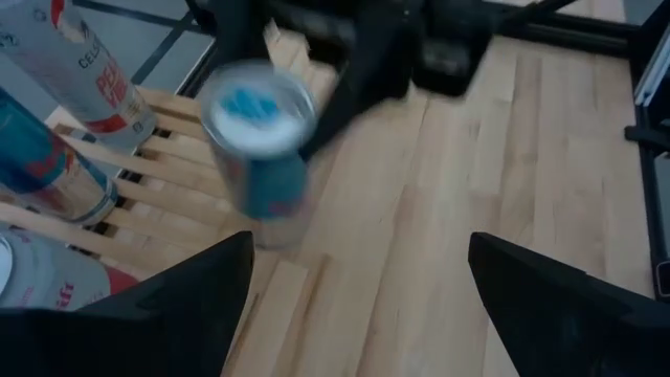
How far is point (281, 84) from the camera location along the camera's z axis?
0.164 metres

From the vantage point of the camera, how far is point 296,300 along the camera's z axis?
43.0 cm

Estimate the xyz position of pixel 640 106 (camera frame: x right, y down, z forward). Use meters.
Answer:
(0.514, -0.145, 0.568)

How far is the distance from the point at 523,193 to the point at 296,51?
1.517 feet

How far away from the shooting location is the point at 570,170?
1.683ft

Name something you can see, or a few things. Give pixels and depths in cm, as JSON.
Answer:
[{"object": "held can", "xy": [257, 137], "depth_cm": 14.6}]

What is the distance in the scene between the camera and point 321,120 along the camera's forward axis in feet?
0.513

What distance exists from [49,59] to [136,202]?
127 millimetres

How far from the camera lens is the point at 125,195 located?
31.1 centimetres

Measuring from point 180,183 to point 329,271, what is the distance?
22.0cm

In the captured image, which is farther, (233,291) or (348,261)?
(348,261)

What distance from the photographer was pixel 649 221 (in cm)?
47.3

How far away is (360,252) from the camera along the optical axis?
458mm

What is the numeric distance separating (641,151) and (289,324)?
1.949ft

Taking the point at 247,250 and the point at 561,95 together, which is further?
the point at 561,95

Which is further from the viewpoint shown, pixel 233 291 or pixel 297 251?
pixel 297 251

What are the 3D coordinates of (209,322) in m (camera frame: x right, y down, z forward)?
(-0.029, 0.030, 0.077)

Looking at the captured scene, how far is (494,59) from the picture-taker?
2.045ft
